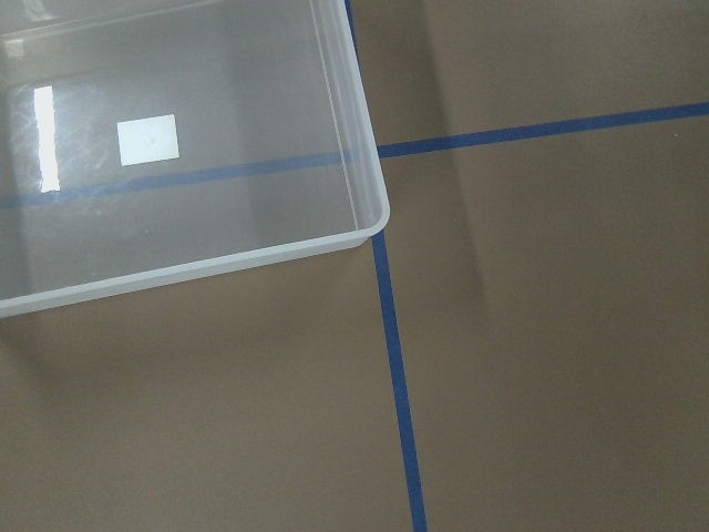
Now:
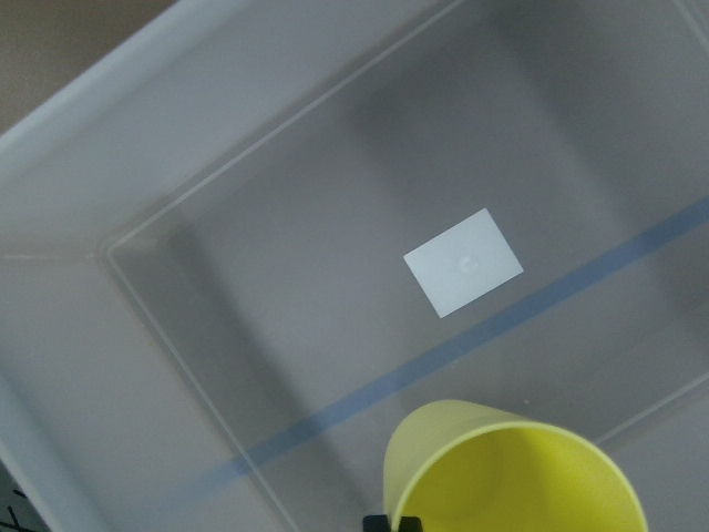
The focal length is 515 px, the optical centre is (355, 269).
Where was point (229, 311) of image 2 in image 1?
[7, 116]
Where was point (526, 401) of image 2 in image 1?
[149, 233]
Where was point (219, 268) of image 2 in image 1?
[13, 90]
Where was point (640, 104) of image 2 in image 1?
[279, 94]
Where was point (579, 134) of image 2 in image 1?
[240, 96]
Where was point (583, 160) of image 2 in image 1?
[236, 110]
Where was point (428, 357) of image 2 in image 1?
[105, 185]
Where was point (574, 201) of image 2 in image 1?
[223, 130]
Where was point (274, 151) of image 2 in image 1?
[75, 38]
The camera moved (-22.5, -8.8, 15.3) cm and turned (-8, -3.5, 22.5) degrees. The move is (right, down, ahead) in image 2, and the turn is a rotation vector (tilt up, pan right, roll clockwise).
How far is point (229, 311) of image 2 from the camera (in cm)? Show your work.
Same point in image 1: (7, 116)
Lens distortion: small
Corrected for the turn = (7, 116) rotated by (8, 3.5, -22.5) degrees = (-5, 185)
Disparity in x = -5 - 229 = -234 px
Pixels from centre = -5 - 355 = -360 px
Depth = (focal length * move right - pixels from centre * move ahead) / disparity = (515 * (-22.5) - (-360) * 15.3) / (-234) = (-11587.5 - (-5508)) / (-234) = -6079.5 / (-234) = 26.0 cm
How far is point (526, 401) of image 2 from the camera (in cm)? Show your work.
Same point in image 1: (149, 233)
Lens distortion: small
Corrected for the turn = (149, 233) rotated by (8, 3.5, -22.5) degrees = (170, 238)
Disparity in x = 170 - 526 = -356 px
Pixels from centre = 170 - 355 = -185 px
Depth = (focal length * move right - pixels from centre * move ahead) / disparity = (515 * (-22.5) - (-185) * 15.3) / (-356) = (-11587.5 - (-2830.5)) / (-356) = -8757 / (-356) = 24.6 cm
